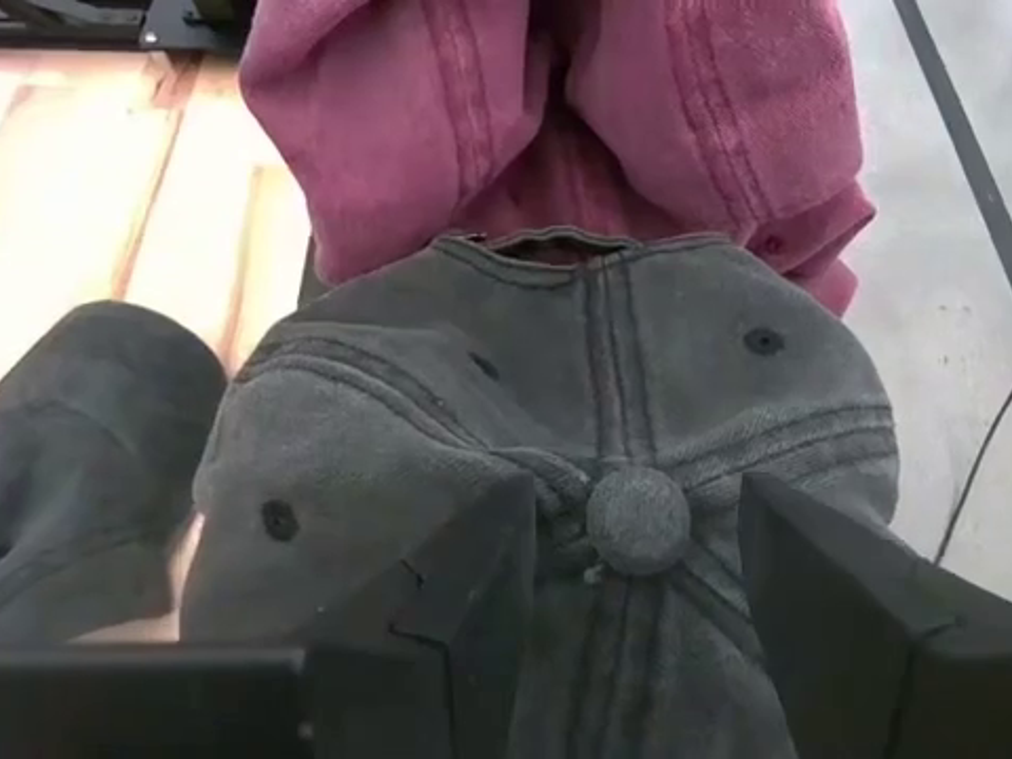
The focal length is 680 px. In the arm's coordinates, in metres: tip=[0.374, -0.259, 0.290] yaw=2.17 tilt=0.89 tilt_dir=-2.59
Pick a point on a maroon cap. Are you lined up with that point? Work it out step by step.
Maroon cap: pixel (545, 127)
Going straight down, the gripper lands at: (561, 694)
Error right in the picture ≈ -0.020 m
Error up in the picture ≈ 0.143 m
Picture right, in the arm's axes = (cos(yaw), sin(yaw)) = (cos(2.17), sin(2.17)) = (-0.564, 0.826)
Picture up, in the arm's axes = (-sin(yaw), cos(yaw)) = (-0.826, -0.564)
Move = error right * picture right + error up * picture up = -0.020 * (-0.564, 0.826) + 0.143 * (-0.826, -0.564) = (-0.107, -0.097) m
Target = tip + move = (0.374, -0.259) + (-0.107, -0.097) = (0.267, -0.356) m
Length of the move = sqrt((-0.107)^2 + (-0.097)^2) = 0.144 m
Lined up (within 0.02 m)? 0.144 >= 0.02, so no
